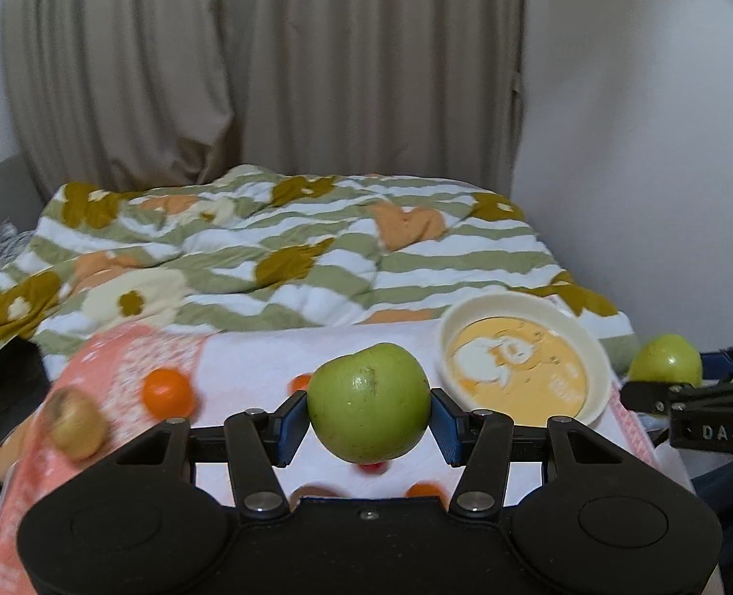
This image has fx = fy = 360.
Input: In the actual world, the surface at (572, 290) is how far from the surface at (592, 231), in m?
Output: 0.419 m
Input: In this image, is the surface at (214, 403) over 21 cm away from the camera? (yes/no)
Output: yes
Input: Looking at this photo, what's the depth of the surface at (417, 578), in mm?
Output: 42 mm
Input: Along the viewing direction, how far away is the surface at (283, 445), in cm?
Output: 10.6 cm
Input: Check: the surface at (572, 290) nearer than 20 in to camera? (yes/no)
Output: no
